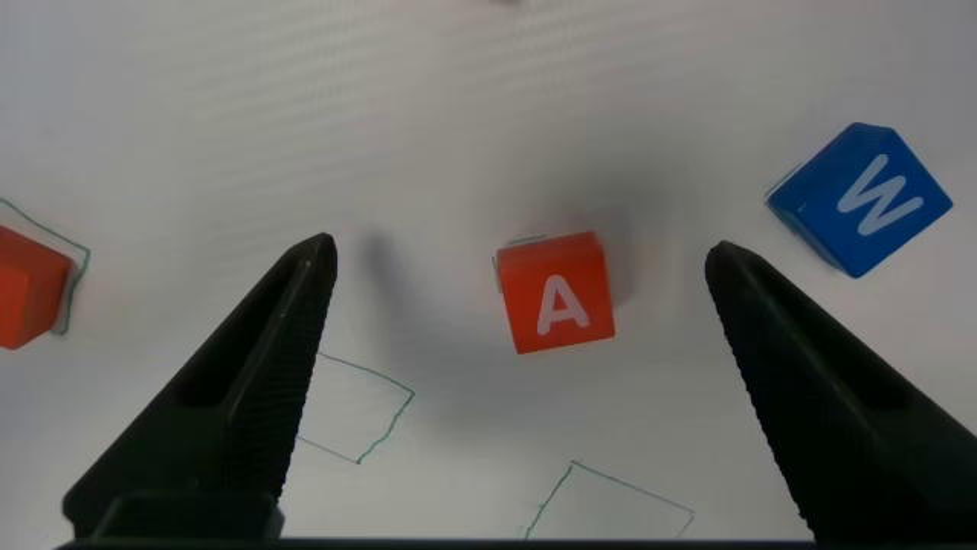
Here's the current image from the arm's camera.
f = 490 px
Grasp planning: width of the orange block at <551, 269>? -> To fit around the orange block at <551, 269>, the fingers should spread 0.028 m.
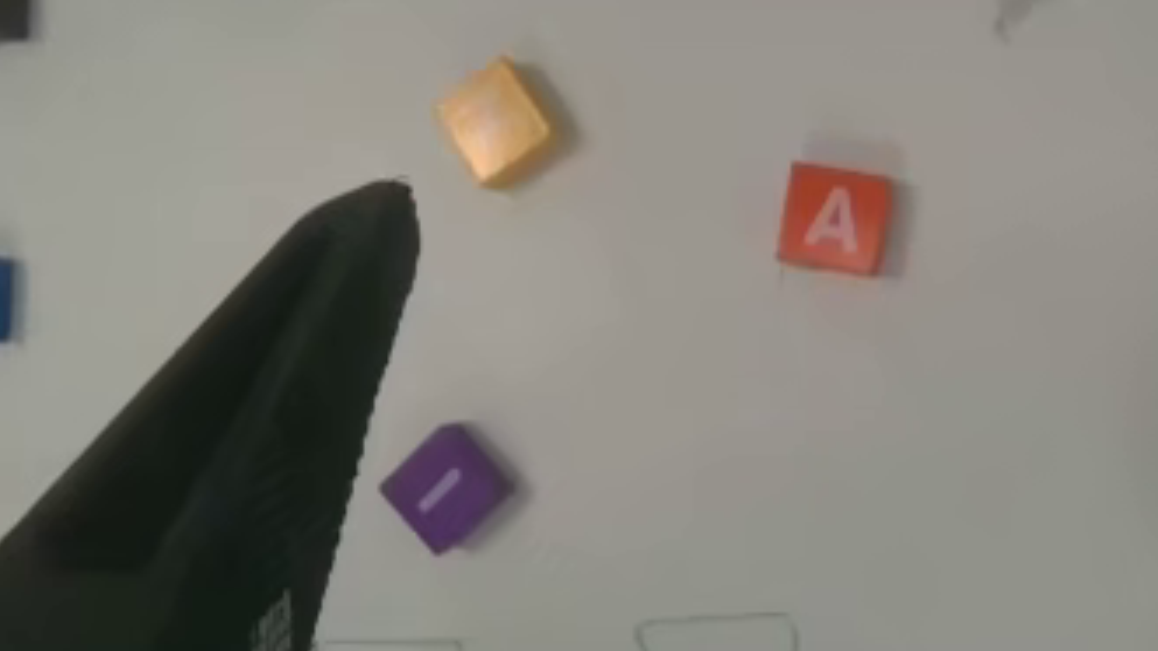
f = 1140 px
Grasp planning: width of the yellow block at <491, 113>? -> To fit around the yellow block at <491, 113>, the fingers should spread 0.027 m.
